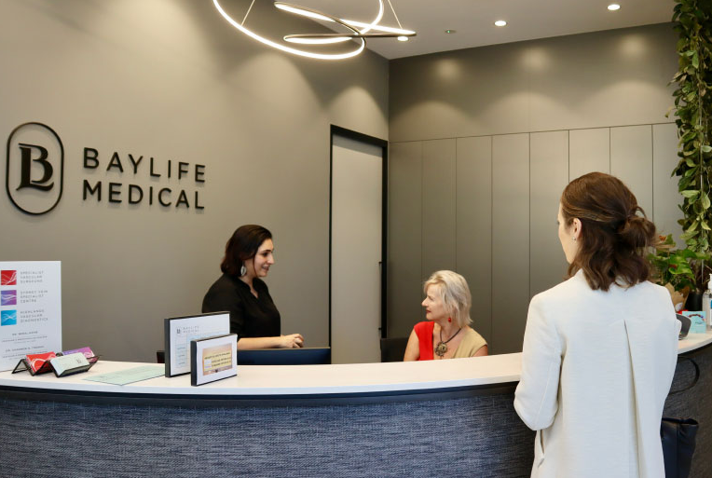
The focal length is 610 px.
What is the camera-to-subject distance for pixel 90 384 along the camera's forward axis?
200cm

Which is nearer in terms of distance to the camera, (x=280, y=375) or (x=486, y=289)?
(x=280, y=375)

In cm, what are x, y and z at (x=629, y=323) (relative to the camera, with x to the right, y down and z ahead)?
(79, 24, 174)

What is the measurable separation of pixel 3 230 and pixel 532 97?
5.13m

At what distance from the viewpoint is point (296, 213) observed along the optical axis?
18.8ft

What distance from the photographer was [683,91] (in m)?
3.98

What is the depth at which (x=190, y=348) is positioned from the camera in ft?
6.45

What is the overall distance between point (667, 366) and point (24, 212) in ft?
10.9

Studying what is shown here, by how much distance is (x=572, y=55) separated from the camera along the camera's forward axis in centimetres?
626

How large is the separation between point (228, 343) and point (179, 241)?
8.36 feet

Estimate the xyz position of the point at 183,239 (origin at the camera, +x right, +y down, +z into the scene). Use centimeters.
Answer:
(-129, 0, 451)

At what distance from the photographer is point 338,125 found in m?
6.33

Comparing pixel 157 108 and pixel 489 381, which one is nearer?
pixel 489 381

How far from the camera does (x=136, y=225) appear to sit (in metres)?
4.15

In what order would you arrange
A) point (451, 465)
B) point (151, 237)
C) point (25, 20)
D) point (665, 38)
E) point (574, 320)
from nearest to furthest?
point (574, 320) < point (451, 465) < point (25, 20) < point (151, 237) < point (665, 38)

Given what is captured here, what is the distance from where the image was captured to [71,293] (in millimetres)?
3701

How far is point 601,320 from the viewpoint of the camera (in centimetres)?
173

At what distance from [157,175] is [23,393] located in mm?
2466

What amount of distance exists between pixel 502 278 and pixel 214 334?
4851 millimetres

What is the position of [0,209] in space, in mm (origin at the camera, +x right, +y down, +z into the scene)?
(-1967, -165, 3361)

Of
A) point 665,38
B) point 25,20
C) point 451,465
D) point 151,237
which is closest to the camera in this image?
point 451,465

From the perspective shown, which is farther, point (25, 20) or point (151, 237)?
point (151, 237)

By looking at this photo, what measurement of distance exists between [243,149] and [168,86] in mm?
905
